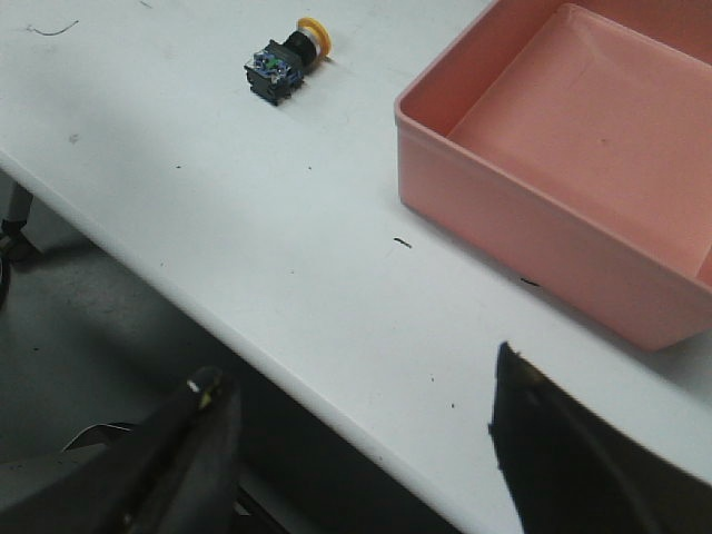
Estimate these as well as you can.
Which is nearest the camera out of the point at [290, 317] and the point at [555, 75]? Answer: the point at [290, 317]
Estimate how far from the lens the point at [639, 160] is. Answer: about 45.4cm
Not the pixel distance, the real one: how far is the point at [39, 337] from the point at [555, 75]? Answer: about 115.3cm
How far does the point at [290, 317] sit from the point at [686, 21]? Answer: about 43.7cm
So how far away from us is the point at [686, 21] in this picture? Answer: about 49.1cm
